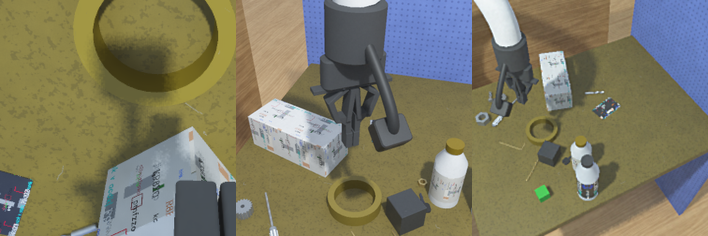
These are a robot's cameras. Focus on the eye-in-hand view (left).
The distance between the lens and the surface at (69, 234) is 15.5 in.
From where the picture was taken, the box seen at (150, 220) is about 10.2 in away.
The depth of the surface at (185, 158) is 11.1 in.
